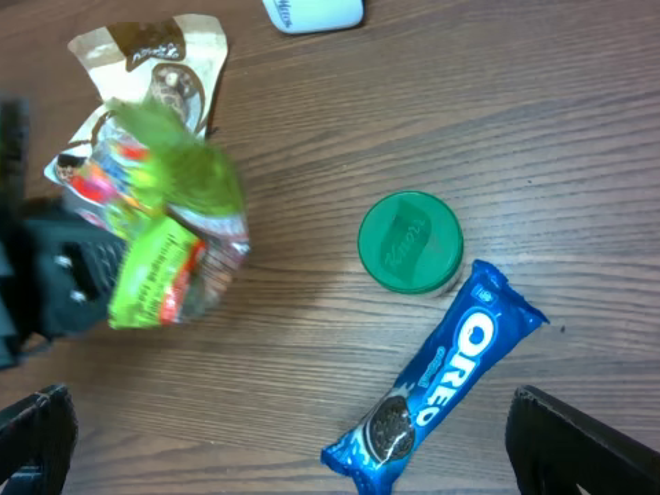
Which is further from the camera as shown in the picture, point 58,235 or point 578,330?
point 578,330

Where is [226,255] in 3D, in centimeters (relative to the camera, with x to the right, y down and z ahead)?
(-5.6, 0.4, 23.3)

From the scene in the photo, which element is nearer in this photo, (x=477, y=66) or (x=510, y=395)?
(x=510, y=395)

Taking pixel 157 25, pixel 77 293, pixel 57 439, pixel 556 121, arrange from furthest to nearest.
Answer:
pixel 157 25, pixel 556 121, pixel 77 293, pixel 57 439

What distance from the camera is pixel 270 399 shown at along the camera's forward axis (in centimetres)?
38.4

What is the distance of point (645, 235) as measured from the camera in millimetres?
328

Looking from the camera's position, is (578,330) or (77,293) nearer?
(77,293)

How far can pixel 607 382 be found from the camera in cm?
32.0

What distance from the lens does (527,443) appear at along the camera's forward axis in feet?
0.301

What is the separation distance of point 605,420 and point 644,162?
18.1 cm

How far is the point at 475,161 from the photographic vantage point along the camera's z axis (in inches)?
14.49

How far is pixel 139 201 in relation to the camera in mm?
202

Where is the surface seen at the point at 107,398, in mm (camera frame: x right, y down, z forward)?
(-225, 152, 430)

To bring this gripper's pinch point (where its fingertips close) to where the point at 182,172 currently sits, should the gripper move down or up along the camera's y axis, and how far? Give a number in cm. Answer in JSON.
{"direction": "up", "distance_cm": 6.8}

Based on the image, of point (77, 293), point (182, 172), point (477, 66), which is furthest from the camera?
point (477, 66)

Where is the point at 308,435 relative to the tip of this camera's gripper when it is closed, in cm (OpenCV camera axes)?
(-0.9, 12.1, 27.5)

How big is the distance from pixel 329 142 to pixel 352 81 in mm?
60

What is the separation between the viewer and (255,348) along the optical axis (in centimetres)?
39.5

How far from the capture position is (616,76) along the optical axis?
1.148 feet

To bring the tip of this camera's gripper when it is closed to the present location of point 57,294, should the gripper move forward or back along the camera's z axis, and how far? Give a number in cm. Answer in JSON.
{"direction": "forward", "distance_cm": 12.3}

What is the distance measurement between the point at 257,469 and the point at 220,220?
0.256m

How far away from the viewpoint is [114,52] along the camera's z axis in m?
0.441

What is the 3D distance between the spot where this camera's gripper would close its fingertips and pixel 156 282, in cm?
14.3

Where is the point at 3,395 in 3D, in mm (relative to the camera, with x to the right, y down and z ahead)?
(-370, 168, 470)

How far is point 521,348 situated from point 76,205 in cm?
31.0

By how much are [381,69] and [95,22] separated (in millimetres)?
378

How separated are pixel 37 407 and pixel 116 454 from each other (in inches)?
16.28
